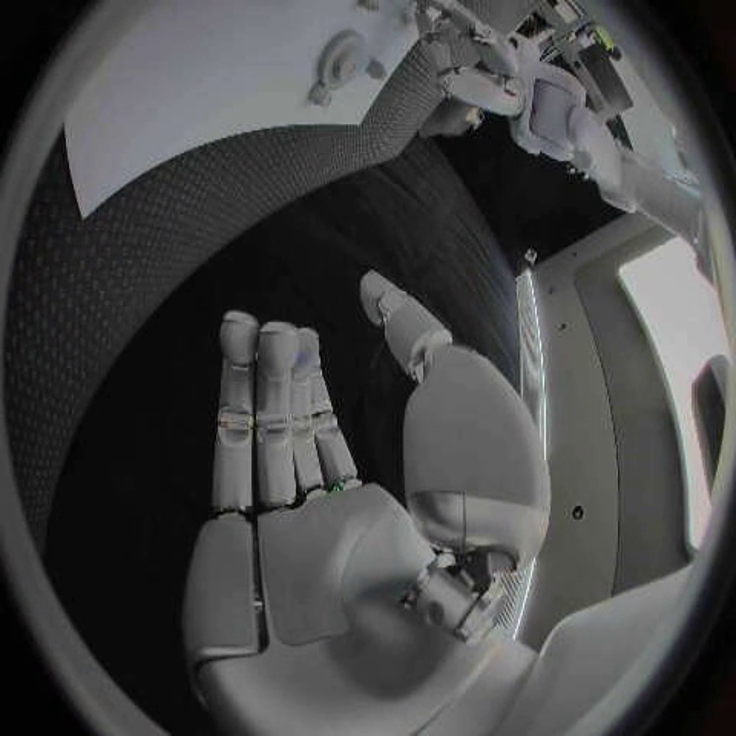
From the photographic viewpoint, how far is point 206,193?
0.473ft

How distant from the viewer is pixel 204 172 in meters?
0.124

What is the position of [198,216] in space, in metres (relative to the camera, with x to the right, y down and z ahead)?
(-0.172, -0.126, 0.155)

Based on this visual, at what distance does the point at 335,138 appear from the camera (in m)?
0.262

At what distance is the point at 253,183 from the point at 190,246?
98 millimetres

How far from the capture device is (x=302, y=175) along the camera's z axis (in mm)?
280

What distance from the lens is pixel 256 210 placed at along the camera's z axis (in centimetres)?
24.8

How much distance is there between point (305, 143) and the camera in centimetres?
21.9

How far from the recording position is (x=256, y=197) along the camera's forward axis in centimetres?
22.5

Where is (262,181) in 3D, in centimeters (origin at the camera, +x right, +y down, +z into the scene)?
(-12.9, -19.4, 21.1)

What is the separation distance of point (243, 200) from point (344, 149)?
229 mm

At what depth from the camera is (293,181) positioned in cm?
27.4

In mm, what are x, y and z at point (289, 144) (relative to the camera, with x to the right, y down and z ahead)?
(-92, -224, 195)

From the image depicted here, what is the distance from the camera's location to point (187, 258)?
179 mm

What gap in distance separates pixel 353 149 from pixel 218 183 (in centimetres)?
31.3

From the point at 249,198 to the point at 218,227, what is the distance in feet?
0.166
